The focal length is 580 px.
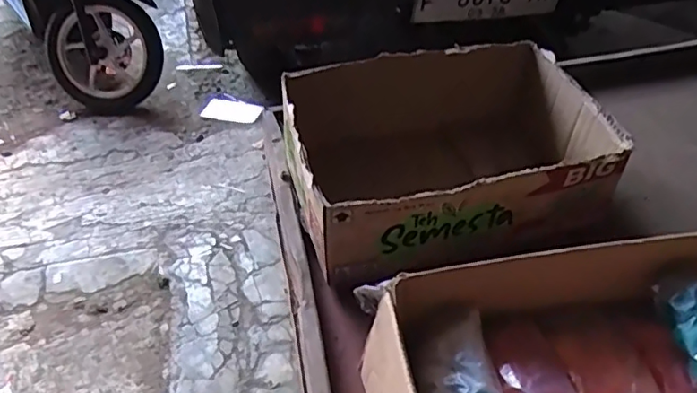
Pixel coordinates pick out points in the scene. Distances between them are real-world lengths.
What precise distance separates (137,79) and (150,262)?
1.219 meters

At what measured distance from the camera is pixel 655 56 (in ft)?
3.322

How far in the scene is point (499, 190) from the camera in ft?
2.034

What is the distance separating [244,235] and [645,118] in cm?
121.1

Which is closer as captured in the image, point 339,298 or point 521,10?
point 339,298

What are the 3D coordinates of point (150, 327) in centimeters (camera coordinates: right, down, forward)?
(-52.6, 34.7, 154.3)

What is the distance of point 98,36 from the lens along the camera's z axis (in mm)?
2592

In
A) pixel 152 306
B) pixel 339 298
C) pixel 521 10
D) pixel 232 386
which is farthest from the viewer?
pixel 521 10

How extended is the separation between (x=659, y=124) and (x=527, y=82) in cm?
22.3

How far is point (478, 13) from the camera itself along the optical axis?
1781 mm

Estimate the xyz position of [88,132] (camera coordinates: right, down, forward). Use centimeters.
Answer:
(-106.7, -26.3, 237.3)

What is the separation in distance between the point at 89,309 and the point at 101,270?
0.134 meters

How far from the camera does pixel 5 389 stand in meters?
1.409

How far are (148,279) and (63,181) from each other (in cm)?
64.5

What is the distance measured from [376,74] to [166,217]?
50.11 inches

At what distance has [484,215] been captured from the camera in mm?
643

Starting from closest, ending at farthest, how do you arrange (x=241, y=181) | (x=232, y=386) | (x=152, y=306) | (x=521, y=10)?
(x=232, y=386)
(x=152, y=306)
(x=521, y=10)
(x=241, y=181)

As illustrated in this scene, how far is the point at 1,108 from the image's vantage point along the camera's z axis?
99.07 inches

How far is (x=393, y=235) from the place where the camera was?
0.623 meters

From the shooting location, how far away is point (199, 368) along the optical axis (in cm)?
141.5

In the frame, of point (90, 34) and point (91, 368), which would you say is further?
point (90, 34)

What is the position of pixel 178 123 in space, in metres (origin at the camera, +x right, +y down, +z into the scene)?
(-0.692, -0.297, 2.359)

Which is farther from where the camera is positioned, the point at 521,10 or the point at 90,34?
the point at 90,34
